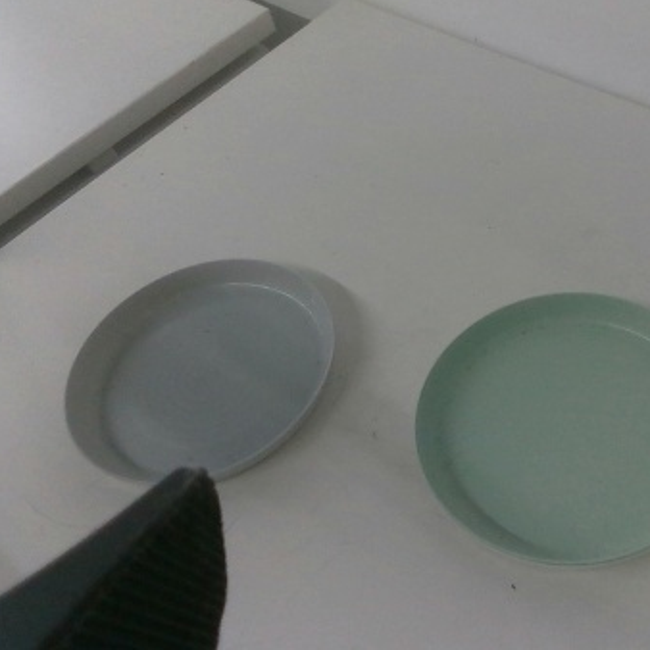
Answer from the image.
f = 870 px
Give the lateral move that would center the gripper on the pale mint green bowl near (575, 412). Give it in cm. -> right by 7.4 centimetres
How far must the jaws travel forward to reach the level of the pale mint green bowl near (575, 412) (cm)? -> about 37.6 centimetres
